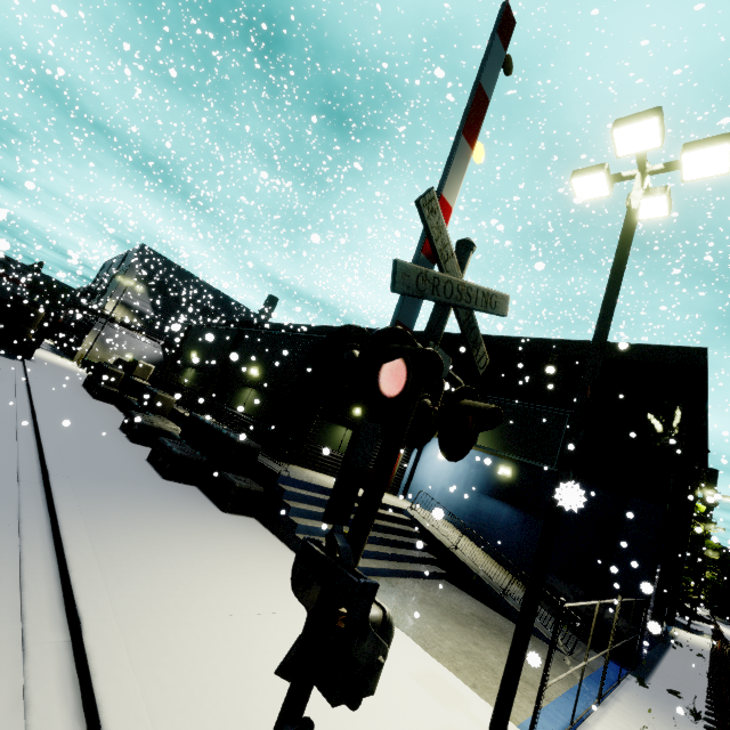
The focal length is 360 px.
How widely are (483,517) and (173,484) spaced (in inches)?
494

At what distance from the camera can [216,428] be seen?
11.9 meters

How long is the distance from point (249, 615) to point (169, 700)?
6.67 feet

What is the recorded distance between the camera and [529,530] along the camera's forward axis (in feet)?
48.5

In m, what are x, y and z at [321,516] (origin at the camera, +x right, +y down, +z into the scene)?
(-1.25, 4.30, 10.38)

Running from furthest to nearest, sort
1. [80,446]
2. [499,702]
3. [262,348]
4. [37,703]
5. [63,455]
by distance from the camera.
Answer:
[262,348]
[80,446]
[63,455]
[499,702]
[37,703]

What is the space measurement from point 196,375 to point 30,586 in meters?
18.6

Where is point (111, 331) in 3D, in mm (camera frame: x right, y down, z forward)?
(-28225, -3742, 40594)

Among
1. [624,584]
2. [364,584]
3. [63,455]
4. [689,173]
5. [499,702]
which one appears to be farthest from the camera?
[624,584]

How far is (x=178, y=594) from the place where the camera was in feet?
17.3

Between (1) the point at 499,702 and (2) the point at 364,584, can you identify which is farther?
(1) the point at 499,702

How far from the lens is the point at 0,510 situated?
20.0 feet

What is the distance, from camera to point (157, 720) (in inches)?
129

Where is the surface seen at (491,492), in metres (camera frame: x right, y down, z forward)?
(5.65, 5.70, 16.36)

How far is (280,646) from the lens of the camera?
16.6 ft

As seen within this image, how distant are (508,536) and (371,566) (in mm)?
7998

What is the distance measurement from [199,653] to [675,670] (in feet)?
59.2

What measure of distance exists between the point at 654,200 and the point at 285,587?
34.6 feet

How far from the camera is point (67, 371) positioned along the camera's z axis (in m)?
28.1

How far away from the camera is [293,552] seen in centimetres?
891

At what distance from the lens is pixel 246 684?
412cm

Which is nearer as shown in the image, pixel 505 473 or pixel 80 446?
pixel 80 446

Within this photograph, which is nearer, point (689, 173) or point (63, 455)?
point (689, 173)
